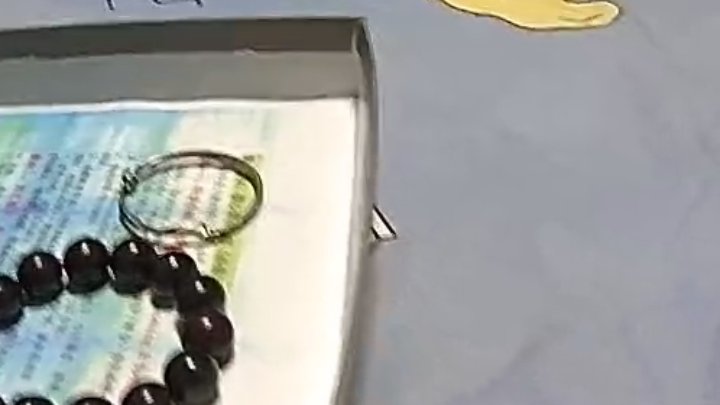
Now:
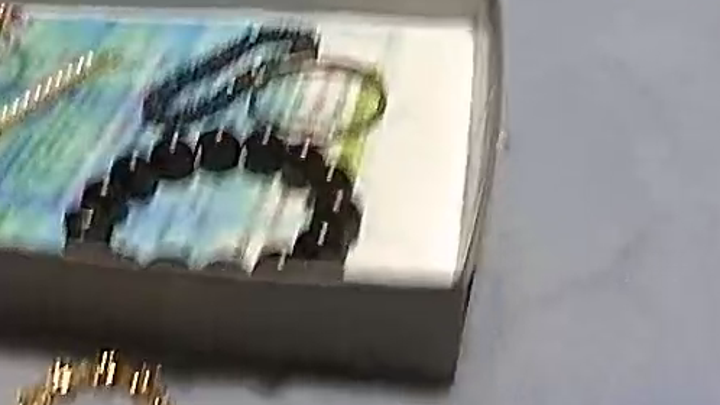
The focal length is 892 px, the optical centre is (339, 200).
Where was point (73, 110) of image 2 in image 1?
out of view
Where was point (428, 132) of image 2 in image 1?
[305, 229]
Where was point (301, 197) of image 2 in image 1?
[170, 316]
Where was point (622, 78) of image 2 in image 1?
[518, 145]
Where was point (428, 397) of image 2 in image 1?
out of view
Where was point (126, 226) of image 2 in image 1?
out of view
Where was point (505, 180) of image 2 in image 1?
[392, 276]
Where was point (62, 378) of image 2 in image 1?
out of view
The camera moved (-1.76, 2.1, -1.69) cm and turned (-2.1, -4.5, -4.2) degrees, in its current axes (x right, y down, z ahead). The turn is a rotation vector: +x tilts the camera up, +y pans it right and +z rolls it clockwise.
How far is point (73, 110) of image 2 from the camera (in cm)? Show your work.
In image 1: out of view, so can't triangulate
Estimated depth ≈ 31.9 cm
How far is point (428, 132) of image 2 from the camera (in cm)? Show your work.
In image 1: (305, 229)
Lens distortion: small
Without the rotation = (305, 229) rotated by (2.1, 4.5, 4.2) degrees = (374, 196)
Parallax in y = 196 - 132 = 64 px
Pixels from centre = 196 - 200 = -4 px
Depth = (focal length × move down - pixels from centre × move ahead) / parallax = (892 × 2.1 - (-4) × (-1.69)) / 64 = (1873.2 - 6.76) / 64 = 1866.44 / 64 = 29.2 cm
